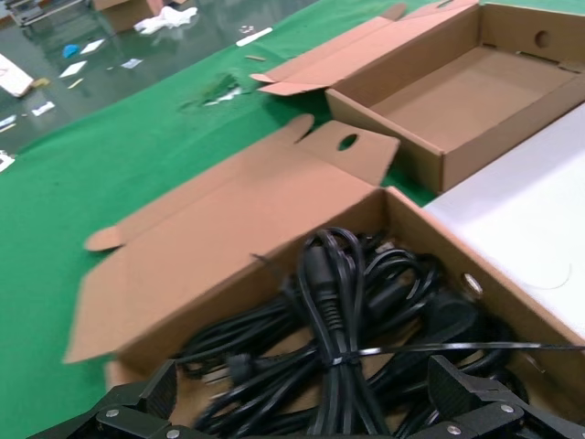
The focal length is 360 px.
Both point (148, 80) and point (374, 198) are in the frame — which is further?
point (148, 80)

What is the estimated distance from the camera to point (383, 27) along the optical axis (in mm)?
597

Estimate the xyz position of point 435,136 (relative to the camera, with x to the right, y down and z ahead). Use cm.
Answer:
(15.9, -8.9, 39.1)

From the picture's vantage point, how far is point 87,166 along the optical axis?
560 millimetres

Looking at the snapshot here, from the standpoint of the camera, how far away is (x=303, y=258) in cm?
24.7

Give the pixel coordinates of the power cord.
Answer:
[334, 312]

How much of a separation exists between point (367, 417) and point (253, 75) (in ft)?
1.73

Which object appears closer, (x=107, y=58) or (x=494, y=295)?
(x=494, y=295)

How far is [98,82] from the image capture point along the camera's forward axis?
10.182 ft

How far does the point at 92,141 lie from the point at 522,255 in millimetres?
640

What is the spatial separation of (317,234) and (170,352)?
14.8cm

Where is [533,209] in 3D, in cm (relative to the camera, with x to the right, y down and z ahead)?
(20.1, -0.7, 29.4)

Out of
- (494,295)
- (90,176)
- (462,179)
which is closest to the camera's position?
(494,295)

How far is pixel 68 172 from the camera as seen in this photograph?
565 millimetres

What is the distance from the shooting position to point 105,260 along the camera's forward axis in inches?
15.13

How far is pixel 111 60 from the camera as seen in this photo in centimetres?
337.3

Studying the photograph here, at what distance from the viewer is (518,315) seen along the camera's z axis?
20.6 cm

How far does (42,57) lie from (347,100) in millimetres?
4998
